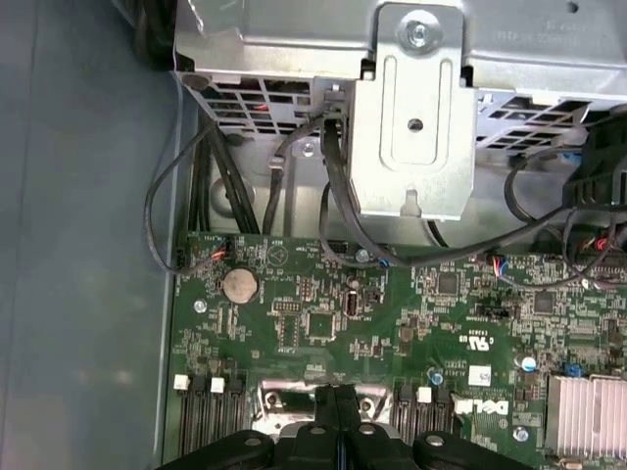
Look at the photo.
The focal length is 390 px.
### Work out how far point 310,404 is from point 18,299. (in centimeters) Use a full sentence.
Measured point to point, point 310,404 and point 18,299 are 16.5 centimetres apart.

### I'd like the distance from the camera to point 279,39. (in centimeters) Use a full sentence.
Point 279,39 is at a depth of 15.2 centimetres.

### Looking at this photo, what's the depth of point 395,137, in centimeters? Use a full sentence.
Along the camera's viewing axis, point 395,137 is 15.1 centimetres out.

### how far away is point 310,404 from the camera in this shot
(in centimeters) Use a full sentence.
Looking through the camera, point 310,404 is about 22.9 centimetres away.

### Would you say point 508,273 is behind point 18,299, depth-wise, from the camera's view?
Yes.

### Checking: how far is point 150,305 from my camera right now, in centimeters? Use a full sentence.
The photo places point 150,305 at a depth of 20.6 centimetres.

